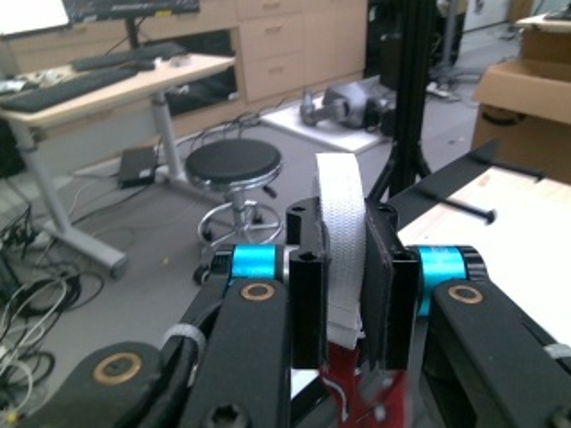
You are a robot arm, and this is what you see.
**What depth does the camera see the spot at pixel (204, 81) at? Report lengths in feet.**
8.5

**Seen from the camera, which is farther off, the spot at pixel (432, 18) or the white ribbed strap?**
spot at pixel (432, 18)

